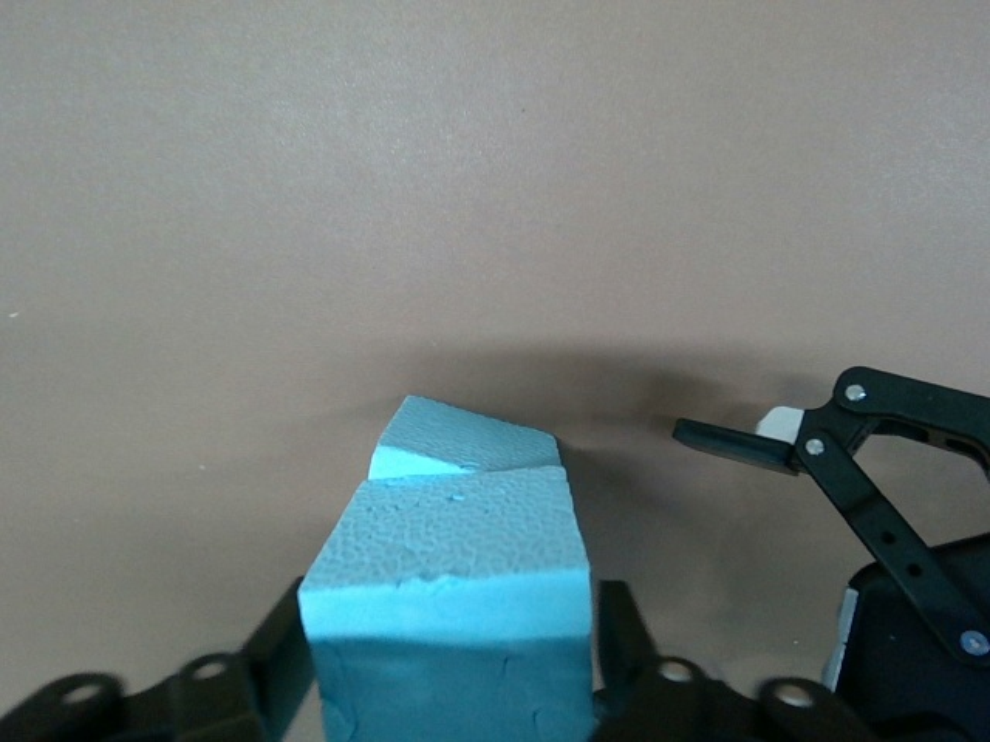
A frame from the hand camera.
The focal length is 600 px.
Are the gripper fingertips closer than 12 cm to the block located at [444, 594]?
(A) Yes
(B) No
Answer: A
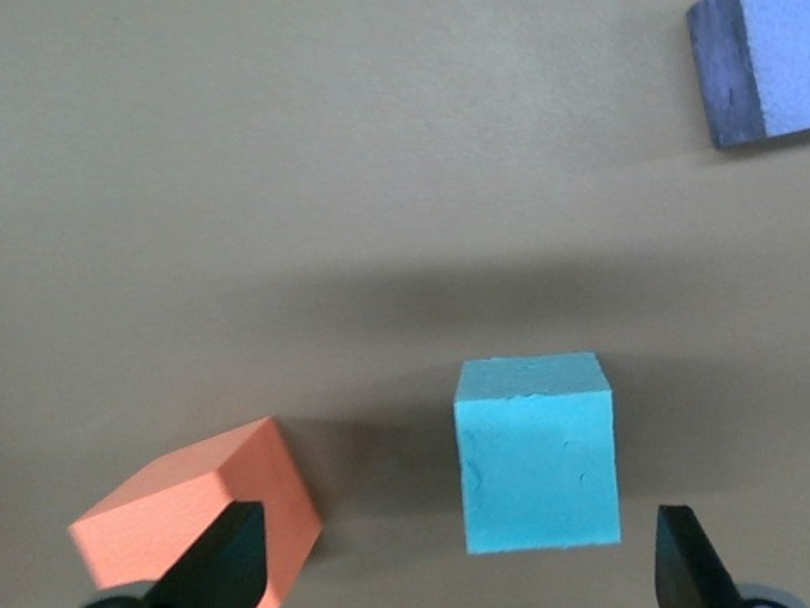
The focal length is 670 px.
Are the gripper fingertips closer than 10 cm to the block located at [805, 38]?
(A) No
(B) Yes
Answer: A
